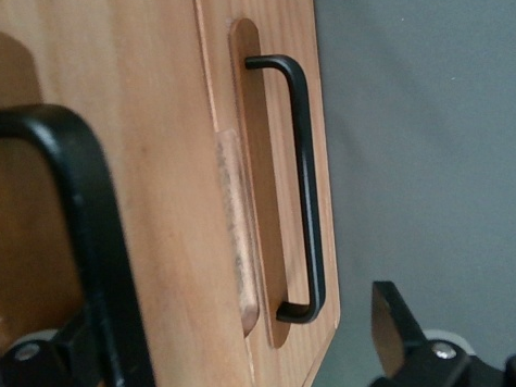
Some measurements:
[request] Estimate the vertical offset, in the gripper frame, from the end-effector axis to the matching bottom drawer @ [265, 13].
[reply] up by 12.2cm
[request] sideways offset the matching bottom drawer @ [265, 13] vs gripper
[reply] right by 0.6cm
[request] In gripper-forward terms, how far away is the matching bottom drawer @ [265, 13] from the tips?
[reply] approximately 13.1cm
